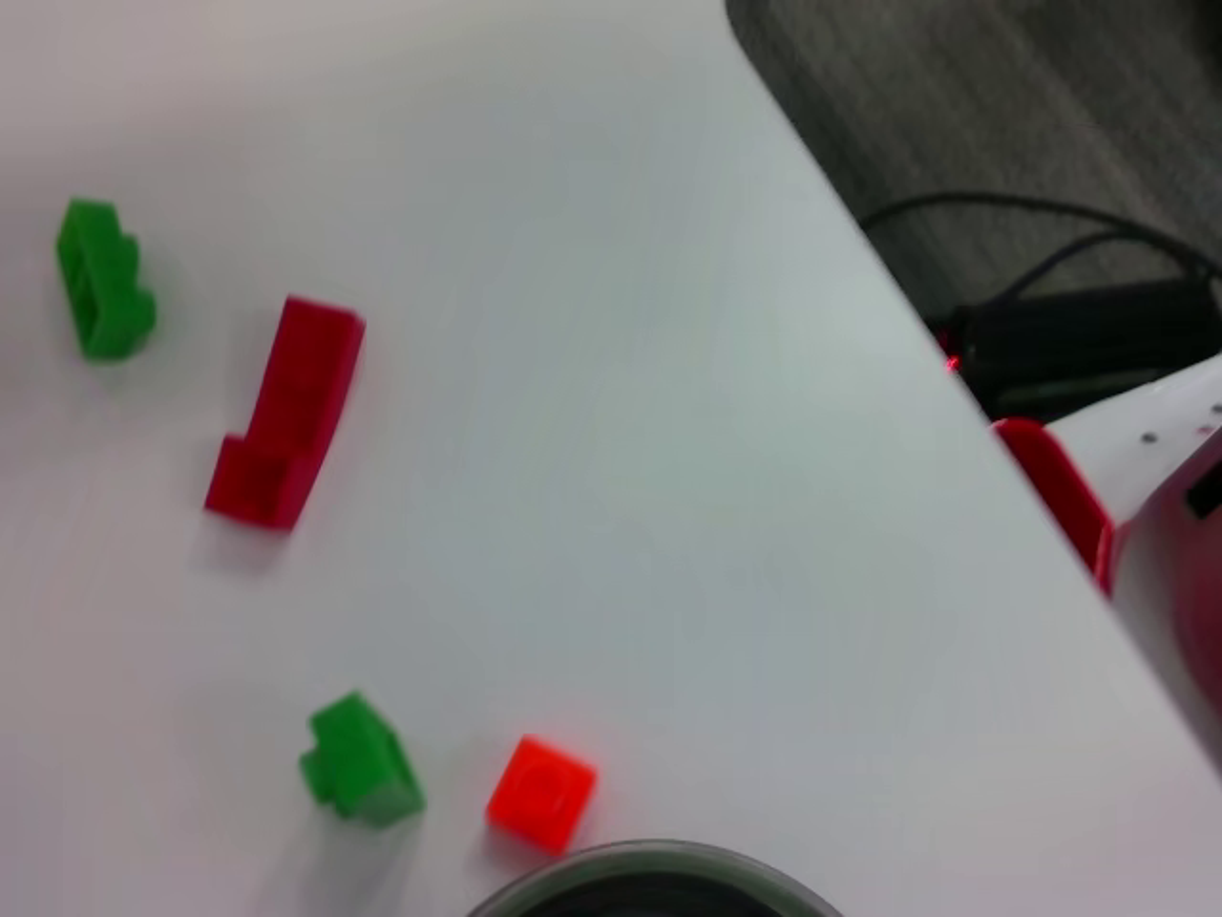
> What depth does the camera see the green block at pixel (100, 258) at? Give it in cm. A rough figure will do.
Looks like 24 cm.
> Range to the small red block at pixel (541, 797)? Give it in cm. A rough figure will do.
I'd estimate 20 cm.
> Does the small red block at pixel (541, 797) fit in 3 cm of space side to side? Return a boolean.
true
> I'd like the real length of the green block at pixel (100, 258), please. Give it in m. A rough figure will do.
I'd put the green block at pixel (100, 258) at 0.03 m.
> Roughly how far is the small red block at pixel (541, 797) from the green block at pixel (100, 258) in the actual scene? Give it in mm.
143 mm
